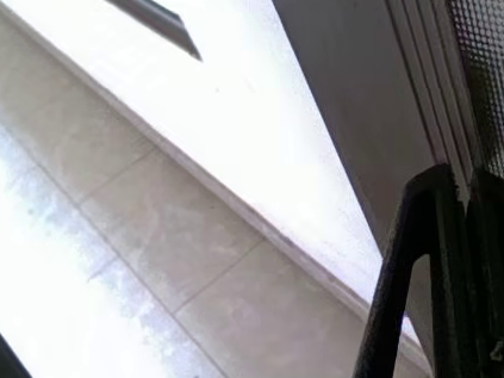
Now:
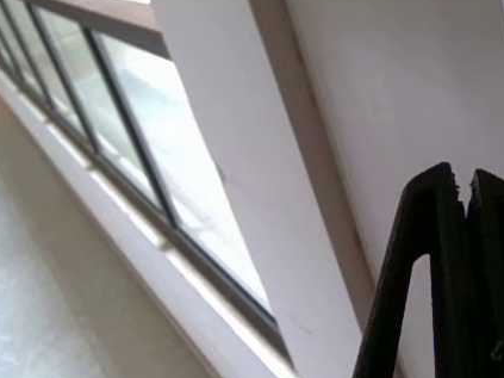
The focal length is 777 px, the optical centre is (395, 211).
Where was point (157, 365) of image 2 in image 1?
[55, 106]
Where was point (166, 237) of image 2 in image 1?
out of view
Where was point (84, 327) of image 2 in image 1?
out of view
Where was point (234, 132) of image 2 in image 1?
out of view
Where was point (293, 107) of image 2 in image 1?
out of view
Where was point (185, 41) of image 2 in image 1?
out of view
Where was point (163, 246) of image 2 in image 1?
out of view
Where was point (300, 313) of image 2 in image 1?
out of view
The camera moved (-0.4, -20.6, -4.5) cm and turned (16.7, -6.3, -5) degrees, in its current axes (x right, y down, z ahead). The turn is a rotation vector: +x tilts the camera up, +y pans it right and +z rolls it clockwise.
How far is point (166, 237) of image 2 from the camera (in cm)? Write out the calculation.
In image 1: out of view, so can't triangulate
Estimated depth ≈ 239.6 cm
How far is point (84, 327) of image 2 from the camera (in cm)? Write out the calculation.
In image 1: out of view, so can't triangulate
Estimated depth ≈ 309.5 cm
